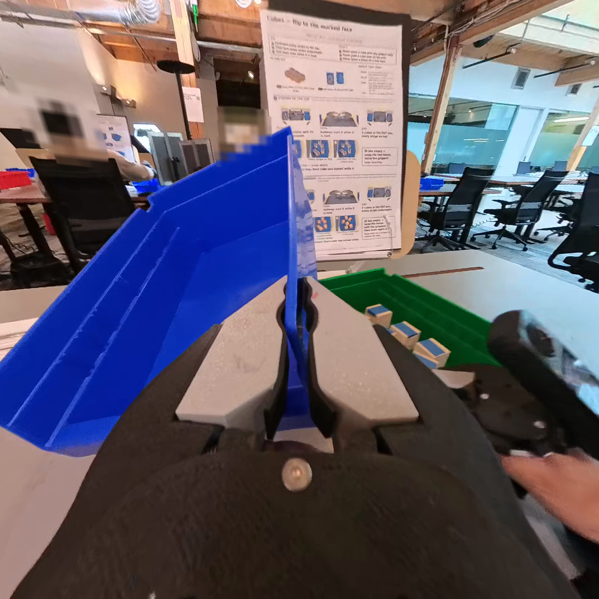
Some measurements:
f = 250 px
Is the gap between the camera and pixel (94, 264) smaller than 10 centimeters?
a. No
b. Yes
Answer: a.
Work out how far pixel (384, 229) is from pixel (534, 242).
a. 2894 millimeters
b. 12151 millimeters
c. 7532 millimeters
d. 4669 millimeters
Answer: d.
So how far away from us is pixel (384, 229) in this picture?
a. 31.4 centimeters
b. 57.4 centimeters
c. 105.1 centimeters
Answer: b.
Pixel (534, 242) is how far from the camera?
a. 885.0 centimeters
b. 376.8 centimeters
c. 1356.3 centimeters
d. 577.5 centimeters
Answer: b.
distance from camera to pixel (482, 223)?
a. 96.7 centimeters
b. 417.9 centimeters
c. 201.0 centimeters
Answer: b.
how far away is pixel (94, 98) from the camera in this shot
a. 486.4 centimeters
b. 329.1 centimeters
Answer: a.
